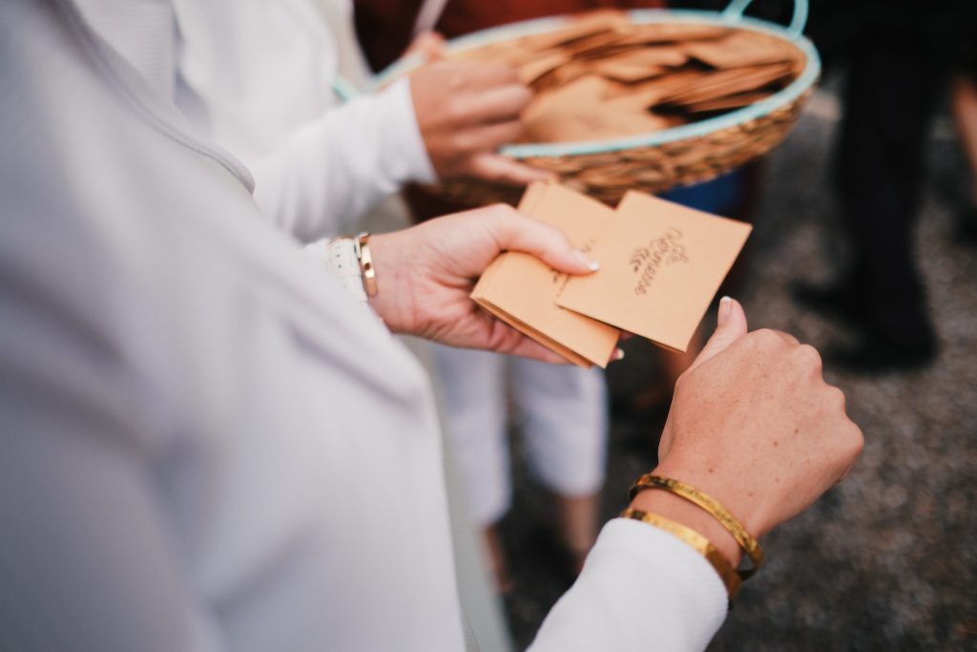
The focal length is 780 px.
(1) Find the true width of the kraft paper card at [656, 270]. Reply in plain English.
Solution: Just about 8.8 cm.
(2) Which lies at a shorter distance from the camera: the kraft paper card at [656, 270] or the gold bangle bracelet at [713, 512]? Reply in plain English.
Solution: The gold bangle bracelet, I think.
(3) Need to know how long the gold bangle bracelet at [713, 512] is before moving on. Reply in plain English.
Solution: close to 6.5 cm
